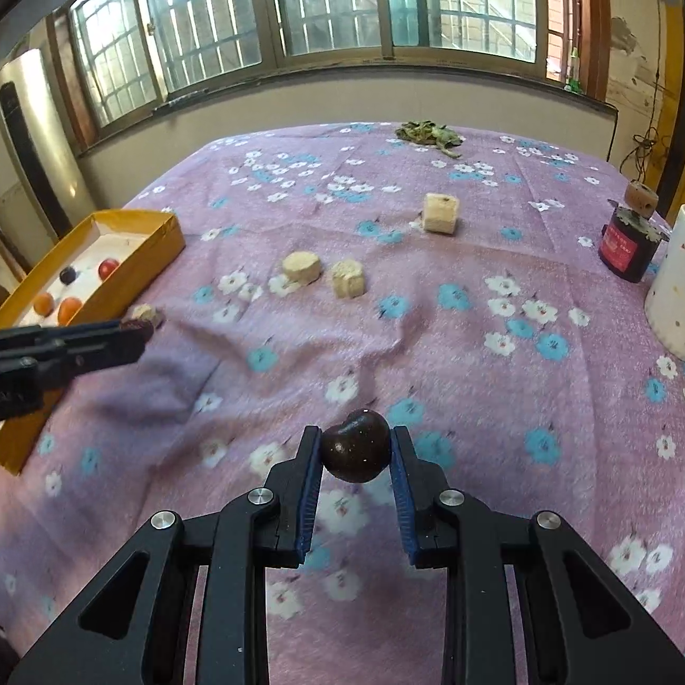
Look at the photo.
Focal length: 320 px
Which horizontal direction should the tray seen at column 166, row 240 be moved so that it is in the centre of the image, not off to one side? right
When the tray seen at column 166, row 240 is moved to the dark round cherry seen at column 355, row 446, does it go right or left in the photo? right
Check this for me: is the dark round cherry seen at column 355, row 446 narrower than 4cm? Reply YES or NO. YES
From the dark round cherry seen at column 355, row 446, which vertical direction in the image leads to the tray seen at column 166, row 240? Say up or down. up
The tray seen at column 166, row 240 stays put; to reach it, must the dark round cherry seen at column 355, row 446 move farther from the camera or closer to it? farther
